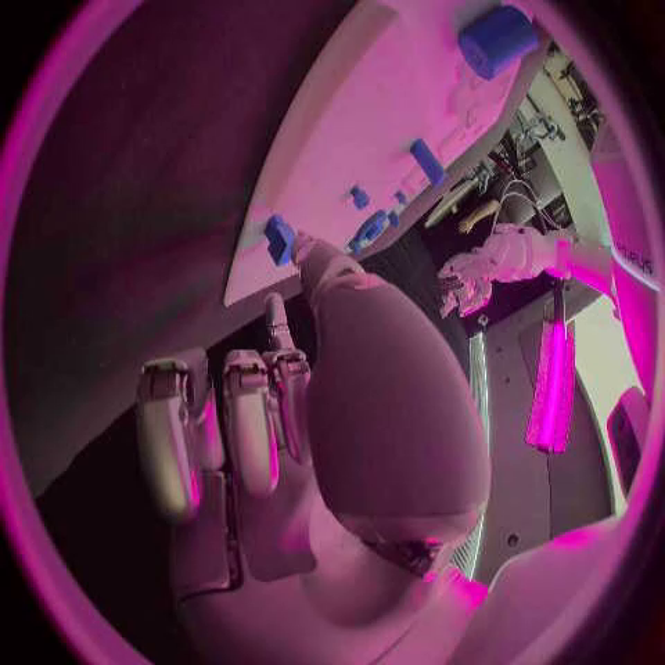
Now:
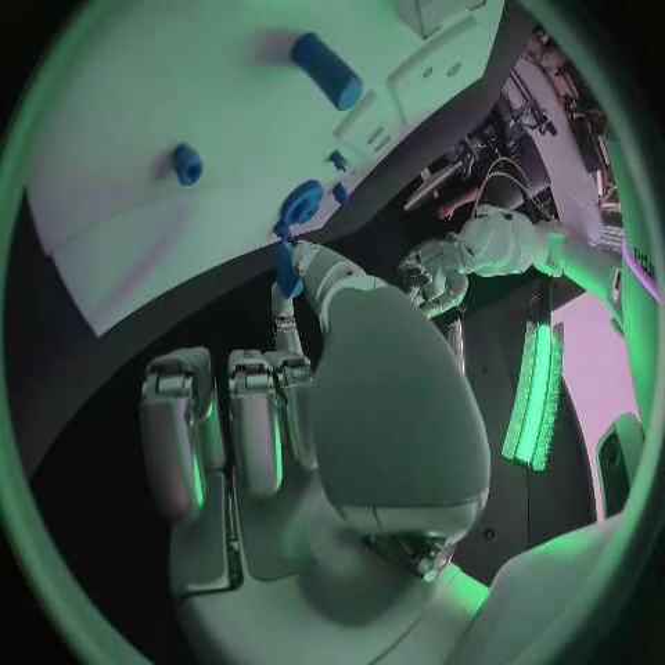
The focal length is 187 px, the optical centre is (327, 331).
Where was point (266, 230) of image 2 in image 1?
[345, 244]
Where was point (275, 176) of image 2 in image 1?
[368, 207]
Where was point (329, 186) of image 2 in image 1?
[387, 213]
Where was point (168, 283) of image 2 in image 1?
[284, 274]
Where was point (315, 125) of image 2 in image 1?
[398, 177]
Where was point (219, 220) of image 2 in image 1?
[332, 233]
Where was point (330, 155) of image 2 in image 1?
[396, 193]
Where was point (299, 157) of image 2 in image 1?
[383, 195]
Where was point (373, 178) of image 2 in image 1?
[413, 204]
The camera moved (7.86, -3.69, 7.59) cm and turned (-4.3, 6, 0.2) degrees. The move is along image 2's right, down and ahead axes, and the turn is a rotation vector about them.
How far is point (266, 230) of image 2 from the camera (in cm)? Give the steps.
Same point in image 1: (345, 244)
Lens distortion: too large to triangulate
Estimated depth ≈ 22.5 cm
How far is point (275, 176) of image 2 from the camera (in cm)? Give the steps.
Same point in image 1: (368, 207)
Lens distortion: too large to triangulate
Estimated depth ≈ 14.5 cm
